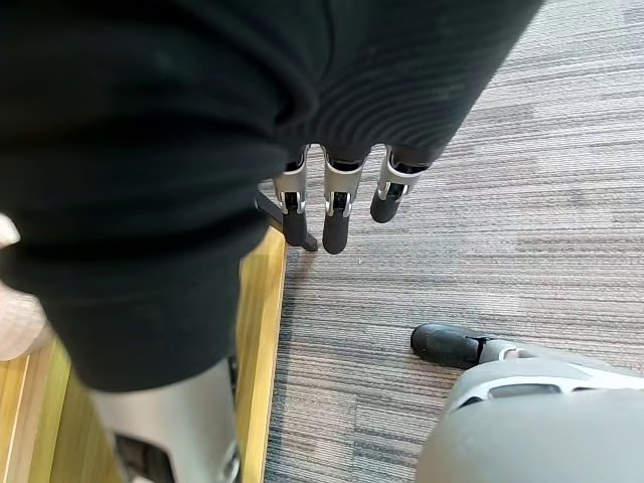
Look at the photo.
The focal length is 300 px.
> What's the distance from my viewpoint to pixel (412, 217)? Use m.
About 0.566 metres from the camera.
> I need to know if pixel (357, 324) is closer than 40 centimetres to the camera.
No
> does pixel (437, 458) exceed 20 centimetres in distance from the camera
No
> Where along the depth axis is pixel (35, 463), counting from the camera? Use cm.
It's 20.1 centimetres away.
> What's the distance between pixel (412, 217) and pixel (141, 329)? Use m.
Roughly 0.563 metres in a straight line.
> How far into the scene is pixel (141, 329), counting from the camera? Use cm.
About 5.0 centimetres.
